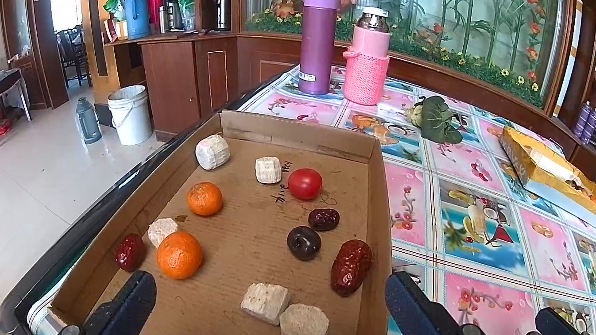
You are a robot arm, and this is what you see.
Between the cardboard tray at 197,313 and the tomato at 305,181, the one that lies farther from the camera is the tomato.
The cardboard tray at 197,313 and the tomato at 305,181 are 15.1 centimeters apart.
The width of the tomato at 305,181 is 3.3 centimeters.
